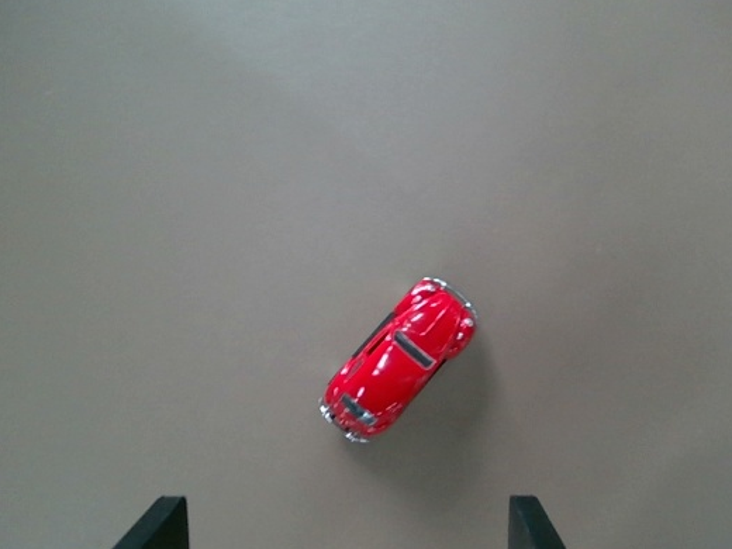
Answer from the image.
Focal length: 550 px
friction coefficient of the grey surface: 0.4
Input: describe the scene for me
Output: A shiny red toy car with silver bumpers sits at an angle on a plain grey surface, seen from above. Two dark gripper fingertips poke in at the bottom edge. Nothing else is on the surface.
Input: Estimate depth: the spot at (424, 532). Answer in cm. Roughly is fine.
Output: 35
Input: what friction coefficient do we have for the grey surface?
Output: The grey surface's friction coefficient is 0.4.
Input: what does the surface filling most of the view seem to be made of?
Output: It looks like a smooth, matte painted or laminated board, though the exact material isn't certain.
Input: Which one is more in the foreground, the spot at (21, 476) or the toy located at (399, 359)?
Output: toy located at (399, 359)
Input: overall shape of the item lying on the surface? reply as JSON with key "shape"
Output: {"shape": "elongated with rounded ends"}
